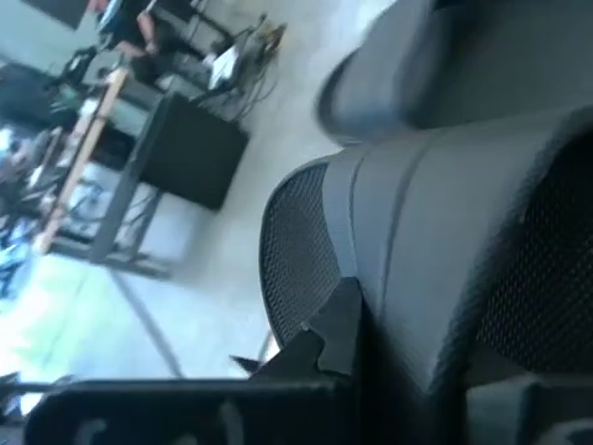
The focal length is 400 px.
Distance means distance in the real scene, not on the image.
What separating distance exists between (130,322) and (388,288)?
12.055ft

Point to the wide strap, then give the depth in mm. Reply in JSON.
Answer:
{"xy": [428, 197], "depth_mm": 79}

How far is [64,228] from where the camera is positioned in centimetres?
283.6

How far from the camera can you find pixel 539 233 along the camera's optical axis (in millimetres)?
107

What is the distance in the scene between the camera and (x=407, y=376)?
67 mm

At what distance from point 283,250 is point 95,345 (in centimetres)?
425.4

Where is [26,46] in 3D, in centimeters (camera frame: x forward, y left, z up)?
(284.6, 180.8, 118.6)

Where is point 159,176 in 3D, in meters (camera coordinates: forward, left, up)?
(2.565, 0.840, 0.288)

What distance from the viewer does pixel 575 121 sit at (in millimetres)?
64

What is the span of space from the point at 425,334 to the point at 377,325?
16 mm

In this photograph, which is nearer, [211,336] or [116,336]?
[211,336]

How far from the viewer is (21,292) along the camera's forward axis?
4.67 meters

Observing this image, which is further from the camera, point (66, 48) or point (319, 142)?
point (66, 48)

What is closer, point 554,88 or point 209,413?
point 209,413

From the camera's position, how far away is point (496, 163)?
66mm

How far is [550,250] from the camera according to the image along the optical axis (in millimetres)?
106

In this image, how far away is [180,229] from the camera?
324.5cm

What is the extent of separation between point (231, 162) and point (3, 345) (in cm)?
356.1
